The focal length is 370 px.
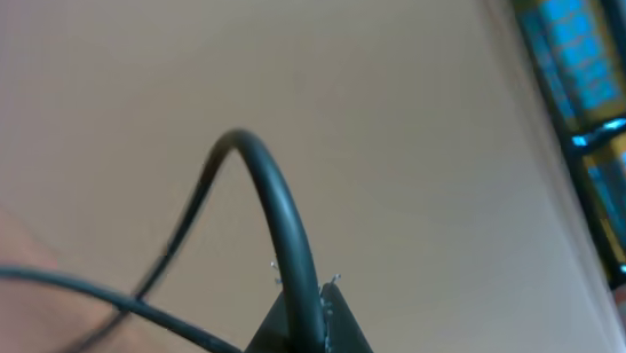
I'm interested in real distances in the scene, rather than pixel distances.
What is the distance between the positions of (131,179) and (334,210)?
1.036 ft

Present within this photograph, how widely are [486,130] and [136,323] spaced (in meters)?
0.680

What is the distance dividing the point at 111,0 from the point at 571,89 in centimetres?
228.1

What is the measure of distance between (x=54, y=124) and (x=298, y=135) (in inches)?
13.52

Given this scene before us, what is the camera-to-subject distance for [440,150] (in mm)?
577

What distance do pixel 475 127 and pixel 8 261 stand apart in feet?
2.373

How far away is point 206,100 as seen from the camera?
0.519 m

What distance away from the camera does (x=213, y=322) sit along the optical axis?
0.673m

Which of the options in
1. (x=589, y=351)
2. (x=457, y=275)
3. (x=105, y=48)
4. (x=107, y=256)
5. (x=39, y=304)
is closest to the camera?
(x=105, y=48)

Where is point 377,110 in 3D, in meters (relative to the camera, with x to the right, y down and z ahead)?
(0.094, -0.097, 0.545)

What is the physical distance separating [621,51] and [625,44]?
0.116 feet

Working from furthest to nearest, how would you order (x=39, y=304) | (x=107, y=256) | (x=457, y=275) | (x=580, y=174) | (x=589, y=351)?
(x=580, y=174)
(x=589, y=351)
(x=457, y=275)
(x=107, y=256)
(x=39, y=304)

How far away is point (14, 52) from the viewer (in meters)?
0.477

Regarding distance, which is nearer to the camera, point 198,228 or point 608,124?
point 198,228

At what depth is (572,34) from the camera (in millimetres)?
1893

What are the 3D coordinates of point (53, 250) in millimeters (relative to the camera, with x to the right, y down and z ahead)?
(-416, 118, 593)

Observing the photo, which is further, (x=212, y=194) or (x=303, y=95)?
(x=212, y=194)

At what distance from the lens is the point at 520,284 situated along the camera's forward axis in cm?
69.4

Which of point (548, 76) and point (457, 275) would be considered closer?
point (457, 275)

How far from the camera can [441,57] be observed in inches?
20.58

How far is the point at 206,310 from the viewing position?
2.171 ft

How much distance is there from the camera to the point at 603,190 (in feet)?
7.136

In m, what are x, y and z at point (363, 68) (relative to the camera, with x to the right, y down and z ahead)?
(0.071, -0.152, 0.519)
